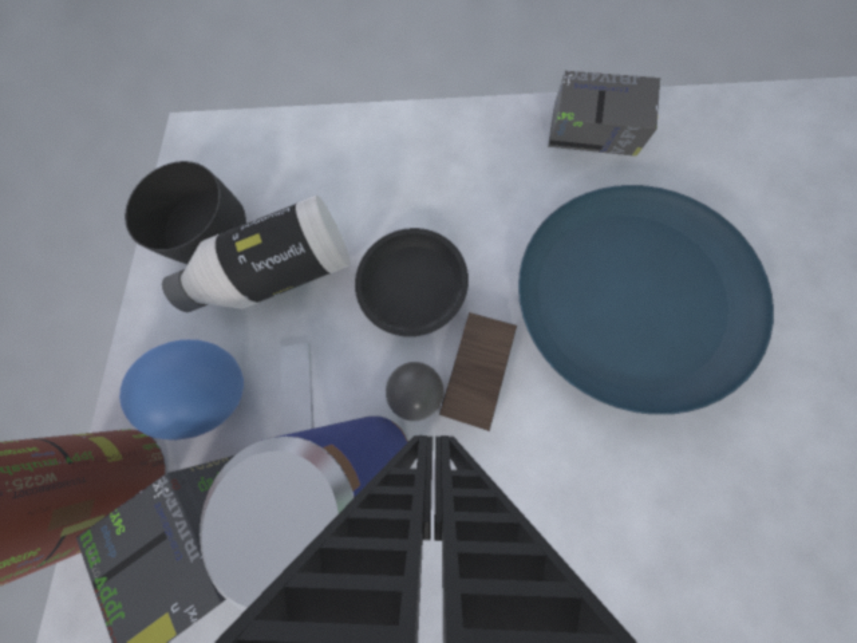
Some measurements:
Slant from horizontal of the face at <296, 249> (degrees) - 38 degrees
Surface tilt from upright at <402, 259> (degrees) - 90 degrees
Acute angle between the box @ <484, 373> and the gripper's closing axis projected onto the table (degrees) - 74 degrees
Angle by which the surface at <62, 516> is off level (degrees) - 90 degrees
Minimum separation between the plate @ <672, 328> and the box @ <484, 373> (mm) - 5 mm
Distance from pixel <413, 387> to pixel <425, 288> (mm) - 85 mm
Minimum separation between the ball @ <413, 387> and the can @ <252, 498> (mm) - 7 mm
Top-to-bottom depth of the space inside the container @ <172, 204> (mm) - 33 mm
